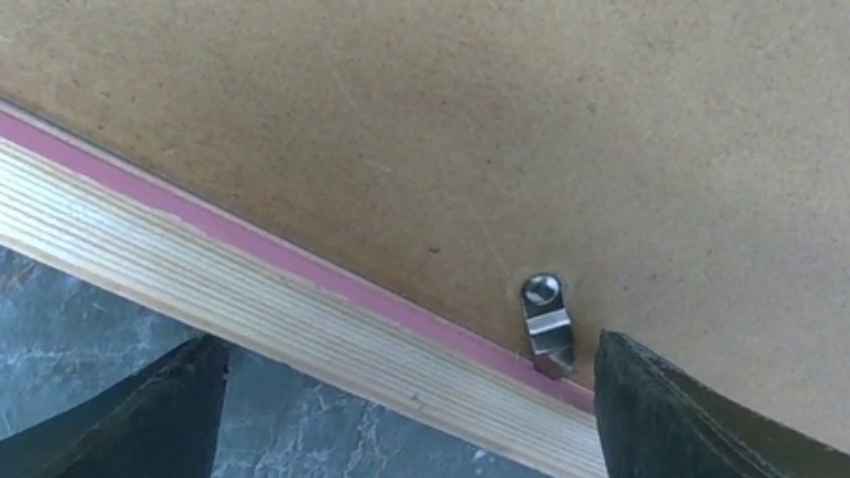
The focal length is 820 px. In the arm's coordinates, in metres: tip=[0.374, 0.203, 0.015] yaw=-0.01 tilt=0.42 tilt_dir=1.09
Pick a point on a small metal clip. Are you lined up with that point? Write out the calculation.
Small metal clip: pixel (547, 317)
Going straight down, the gripper lands at: (405, 349)
Gap right in the picture ≈ 0.025 m
Gap up in the picture ≈ 0.005 m
Picture right, in the arm's axes = (cos(yaw), sin(yaw)) = (cos(-0.01), sin(-0.01)) = (1.000, -0.010)
Picture up, in the arm's axes = (-sin(yaw), cos(yaw)) = (0.010, 1.000)
Move = gap right × picture right + gap up × picture up = 0.025 × (1.000, -0.010) + 0.005 × (0.010, 1.000) = (0.025, 0.005) m
Goal = tip + move = (0.374, 0.203) + (0.025, 0.005) = (0.399, 0.208) m
Distance to move = √(0.025² + 0.005²) = 0.025 m
Lined up (within 0.02 m)? 0.025 ≥ 0.02, so no
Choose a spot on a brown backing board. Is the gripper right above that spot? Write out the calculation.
Brown backing board: pixel (759, 61)
Going straight down, the gripper lands at: (405, 349)
Gap right in the picture ≈ 0.057 m
Gap up in the picture ≈ 0.051 m
Picture right, in the arm's axes = (cos(yaw), sin(yaw)) = (cos(-0.01), sin(-0.01)) = (1.000, -0.010)
Picture up, in the arm's axes = (-sin(yaw), cos(yaw)) = (0.010, 1.000)
Move = gap right × picture right + gap up × picture up = 0.057 × (1.000, -0.010) + 0.051 × (0.010, 1.000) = (0.058, 0.050) m
Goal = tip + move = (0.374, 0.203) + (0.058, 0.050) = (0.432, 0.253) m
Distance to move = √(0.058² + 0.050²) = 0.077 m
Lined up (within 0.02 m)? 0.077 ≥ 0.02, so no
